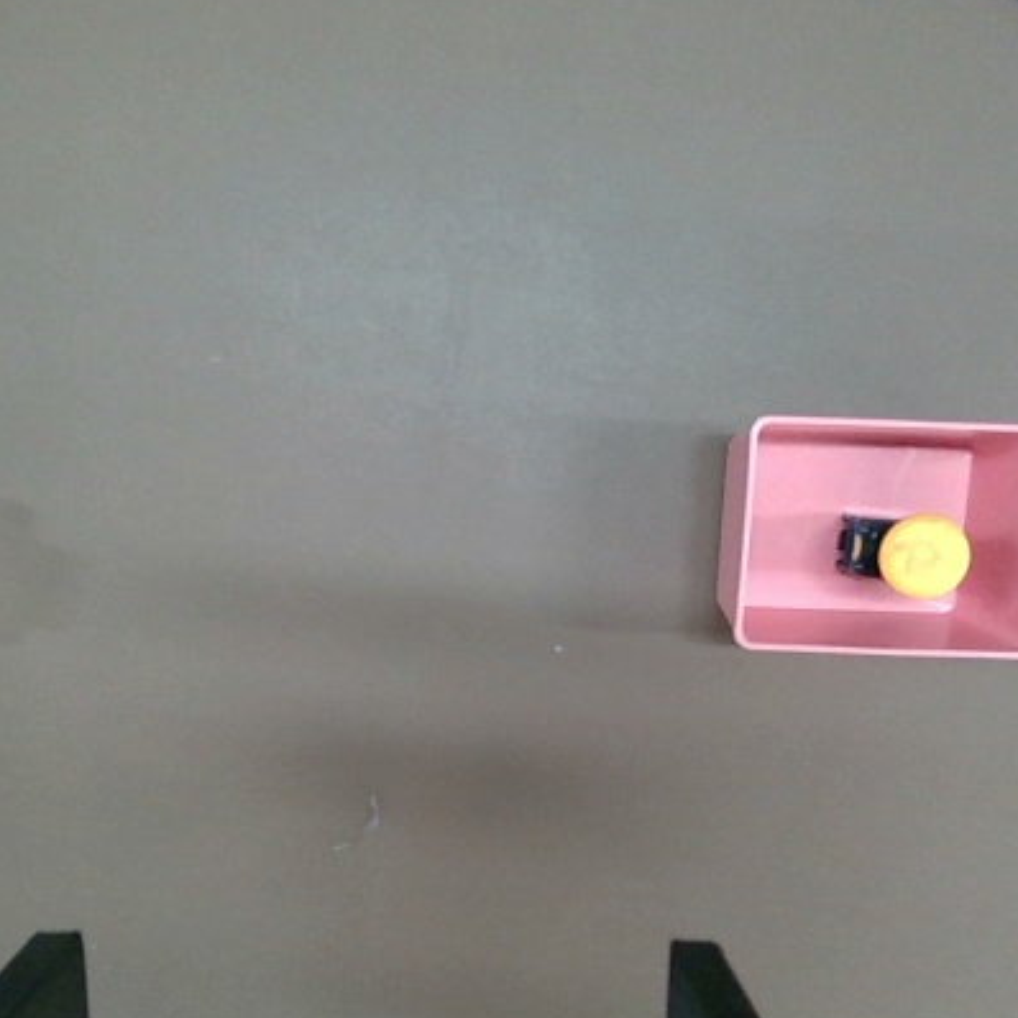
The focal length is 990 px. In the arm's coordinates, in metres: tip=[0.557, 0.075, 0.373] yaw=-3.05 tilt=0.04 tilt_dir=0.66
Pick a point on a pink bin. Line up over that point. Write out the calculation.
Pink bin: at (806, 471)
Going straight down, the gripper lands at: (448, 618)
Gap right in the image ~ 0.191 m
Gap up in the image ~ 0.078 m
Image right, in the arm's axes = (cos(yaw), sin(yaw)) = (cos(-3.05), sin(-3.05)) = (-0.996, -0.091)
Image up, in the arm's axes = (-sin(yaw), cos(yaw)) = (0.091, -0.996)
Move = gap right * image right + gap up * image up = 0.191 * (-0.996, -0.091) + 0.078 * (0.091, -0.996) = (-0.183, -0.095) m
Goal = tip + move = (0.557, 0.075) + (-0.183, -0.095) = (0.374, -0.020) m
Distance to move = sqrt((-0.183)**2 + (-0.095)**2) = 0.206 m
Lined up before the move (within 0.02 m)? 0.206 >= 0.02, so no
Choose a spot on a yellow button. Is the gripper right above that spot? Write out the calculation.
Yellow button: at (924, 556)
Going straight down, the gripper lands at: (448, 618)
Gap right in the image ~ 0.219 m
Gap up in the image ~ 0.040 m
Image right, in the arm's axes = (cos(yaw), sin(yaw)) = (cos(-3.05), sin(-3.05)) = (-0.996, -0.091)
Image up, in the arm's axes = (-sin(yaw), cos(yaw)) = (0.091, -0.996)
Move = gap right * image right + gap up * image up = 0.219 * (-0.996, -0.091) + 0.040 * (0.091, -0.996) = (-0.214, -0.060) m
Goal = tip + move = (0.557, 0.075) + (-0.214, -0.060) = (0.343, 0.015) m
Distance to move = sqrt((-0.214)**2 + (-0.060)**2) = 0.222 m
Lined up (within 0.02 m)? 0.222 >= 0.02, so no
